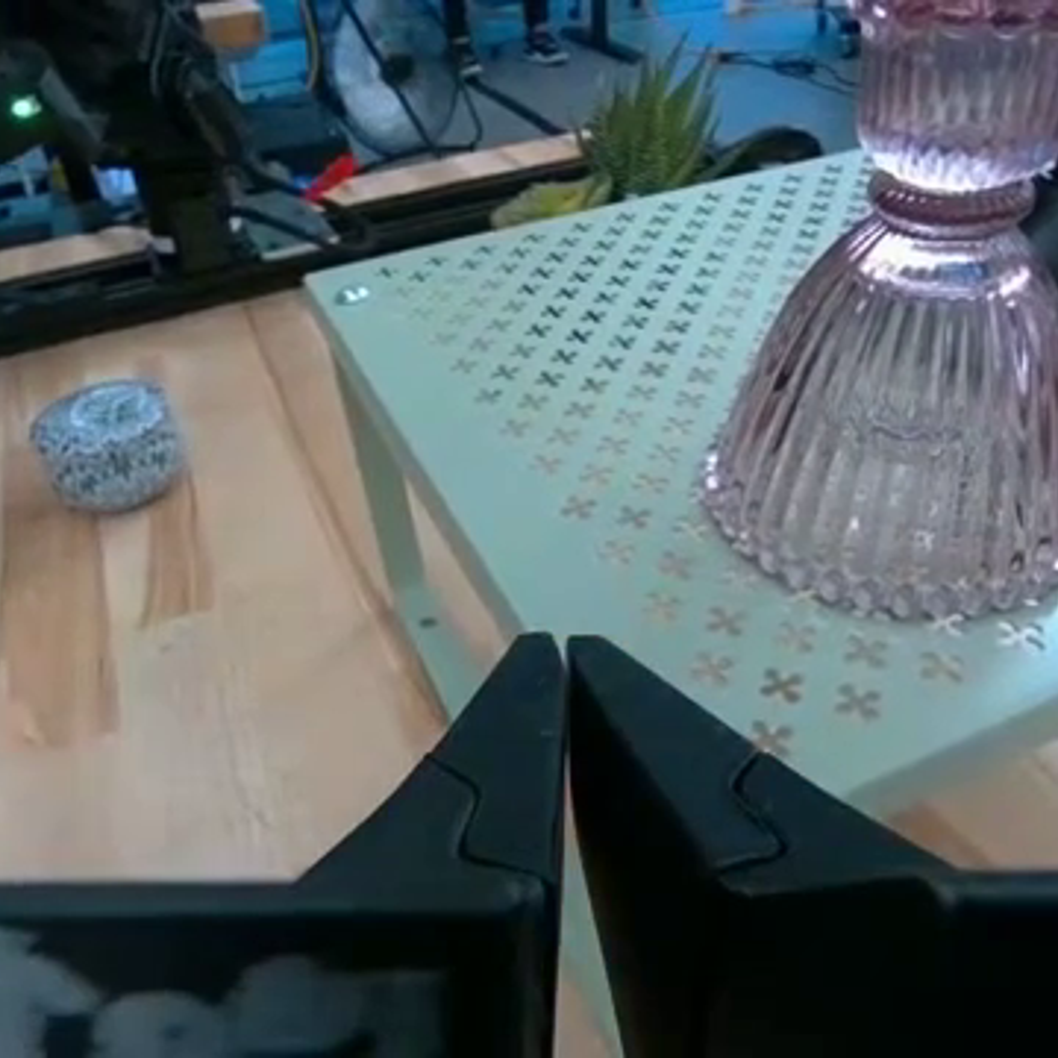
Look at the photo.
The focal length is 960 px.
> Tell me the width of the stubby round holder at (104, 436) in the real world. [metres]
0.058 metres
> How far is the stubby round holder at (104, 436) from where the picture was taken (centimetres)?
41.4 centimetres
